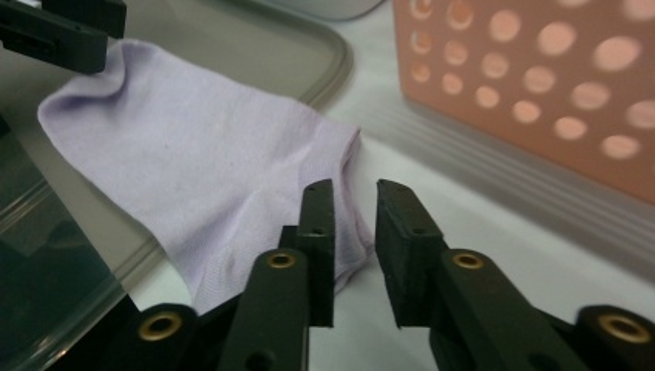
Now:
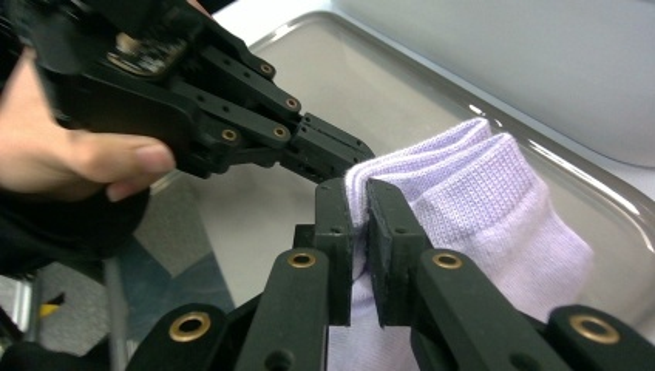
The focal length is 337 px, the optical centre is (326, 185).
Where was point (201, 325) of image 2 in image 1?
on the gripper
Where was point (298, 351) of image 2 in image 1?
on the gripper
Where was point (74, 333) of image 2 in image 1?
out of view
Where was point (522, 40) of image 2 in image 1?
out of view
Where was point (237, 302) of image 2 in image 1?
[46, 175]
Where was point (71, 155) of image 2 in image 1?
out of view
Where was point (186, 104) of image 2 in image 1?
out of view
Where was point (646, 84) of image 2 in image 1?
out of view
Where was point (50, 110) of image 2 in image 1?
out of view
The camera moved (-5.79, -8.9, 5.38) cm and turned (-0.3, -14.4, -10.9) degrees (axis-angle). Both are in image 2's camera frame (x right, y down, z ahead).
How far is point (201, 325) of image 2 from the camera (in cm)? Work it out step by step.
In image 1: it moves with the camera, so can't triangulate
Estimated depth ≈ 5.2 cm
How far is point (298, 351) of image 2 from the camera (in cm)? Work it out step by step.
In image 1: it moves with the camera, so can't triangulate
Estimated depth ≈ 4.4 cm
